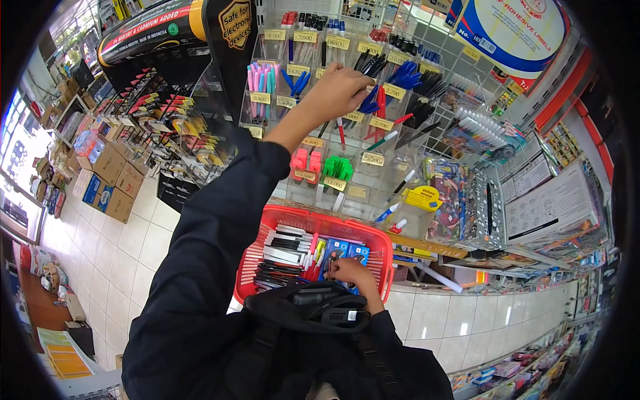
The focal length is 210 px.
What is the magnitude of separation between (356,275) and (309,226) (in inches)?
9.87

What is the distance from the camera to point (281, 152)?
298 millimetres

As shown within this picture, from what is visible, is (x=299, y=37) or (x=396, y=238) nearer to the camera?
(x=299, y=37)

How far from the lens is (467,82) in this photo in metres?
0.35

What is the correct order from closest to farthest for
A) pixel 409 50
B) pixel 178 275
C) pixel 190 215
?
pixel 178 275 < pixel 190 215 < pixel 409 50

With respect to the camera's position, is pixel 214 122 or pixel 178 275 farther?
pixel 214 122

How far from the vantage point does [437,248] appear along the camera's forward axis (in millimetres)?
539

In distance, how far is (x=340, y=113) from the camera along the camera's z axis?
32.4 centimetres

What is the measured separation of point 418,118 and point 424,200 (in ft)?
0.71

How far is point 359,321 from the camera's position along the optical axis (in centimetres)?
34.2

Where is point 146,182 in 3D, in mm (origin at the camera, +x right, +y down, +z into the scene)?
(-1632, -175, 1519)

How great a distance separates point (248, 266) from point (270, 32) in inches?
25.69

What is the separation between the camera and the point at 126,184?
4.302 feet

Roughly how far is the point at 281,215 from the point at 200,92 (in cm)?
45.9

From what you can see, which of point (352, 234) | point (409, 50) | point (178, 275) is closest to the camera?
point (178, 275)

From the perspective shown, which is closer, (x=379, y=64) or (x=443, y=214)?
(x=379, y=64)

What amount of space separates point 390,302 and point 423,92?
1.45 meters

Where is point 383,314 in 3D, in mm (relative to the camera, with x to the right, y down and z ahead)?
(173, 282, 430)

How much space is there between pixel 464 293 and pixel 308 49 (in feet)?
6.33

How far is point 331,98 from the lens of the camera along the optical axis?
0.30 meters

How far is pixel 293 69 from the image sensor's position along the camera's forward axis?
391mm

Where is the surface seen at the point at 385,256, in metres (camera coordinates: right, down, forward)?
(0.193, 0.151, 0.513)

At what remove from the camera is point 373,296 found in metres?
0.44
